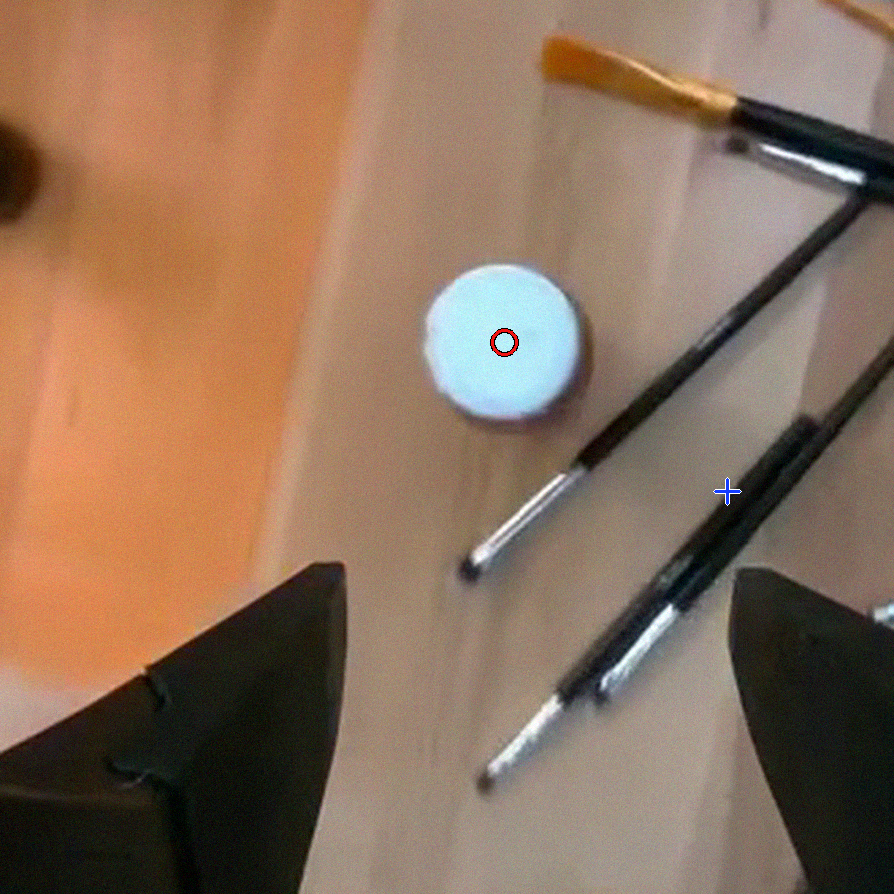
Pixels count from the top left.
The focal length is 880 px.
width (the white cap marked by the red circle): 28 mm
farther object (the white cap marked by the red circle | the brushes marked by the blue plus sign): the brushes
